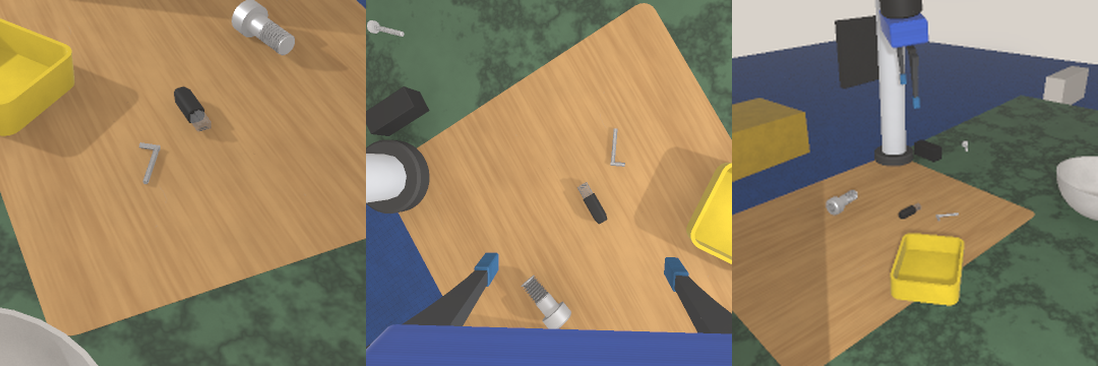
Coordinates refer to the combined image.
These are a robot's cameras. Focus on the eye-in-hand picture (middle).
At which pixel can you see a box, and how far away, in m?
(395,112), 0.408 m

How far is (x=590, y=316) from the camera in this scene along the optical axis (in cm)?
39.1

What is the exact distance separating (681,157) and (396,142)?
333 mm

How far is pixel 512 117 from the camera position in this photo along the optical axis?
40.4 centimetres

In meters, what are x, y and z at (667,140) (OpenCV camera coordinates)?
(0.130, -0.046, 0.360)

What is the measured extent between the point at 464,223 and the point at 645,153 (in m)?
0.233

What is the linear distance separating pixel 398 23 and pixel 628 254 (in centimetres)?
39.6

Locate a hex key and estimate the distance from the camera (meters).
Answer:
[614, 150], 0.371 meters

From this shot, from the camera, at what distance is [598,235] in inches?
15.12

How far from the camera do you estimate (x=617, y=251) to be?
0.379 m

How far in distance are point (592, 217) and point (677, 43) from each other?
0.694 ft

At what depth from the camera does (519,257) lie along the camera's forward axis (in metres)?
0.410

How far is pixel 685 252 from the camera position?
14.17 inches

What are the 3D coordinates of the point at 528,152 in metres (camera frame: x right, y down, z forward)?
(-0.023, -0.035, 0.401)

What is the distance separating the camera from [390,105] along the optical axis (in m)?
0.409

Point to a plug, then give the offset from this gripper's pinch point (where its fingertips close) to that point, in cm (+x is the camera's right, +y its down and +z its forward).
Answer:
[593, 203], offset (3.4, -1.5, 21.0)

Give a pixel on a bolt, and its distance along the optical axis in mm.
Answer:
(547,304), 378 mm

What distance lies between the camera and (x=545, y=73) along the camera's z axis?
15.41 inches
